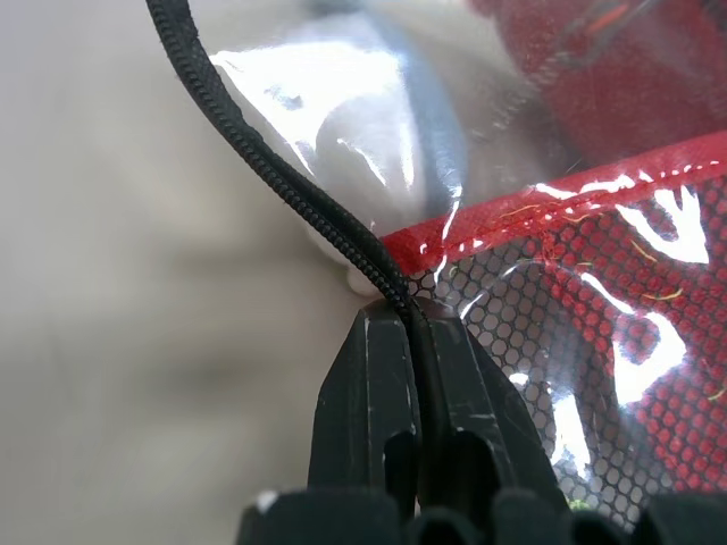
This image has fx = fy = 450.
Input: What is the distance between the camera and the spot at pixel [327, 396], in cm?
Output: 6.6 centimeters.
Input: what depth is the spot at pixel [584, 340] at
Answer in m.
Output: 0.110 meters.
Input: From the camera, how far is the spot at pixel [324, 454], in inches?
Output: 2.3 inches.
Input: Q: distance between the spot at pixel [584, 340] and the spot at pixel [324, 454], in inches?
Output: 3.1 inches.
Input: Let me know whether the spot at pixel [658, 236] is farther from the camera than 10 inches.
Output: No.
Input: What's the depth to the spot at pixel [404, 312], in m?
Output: 0.084 meters.
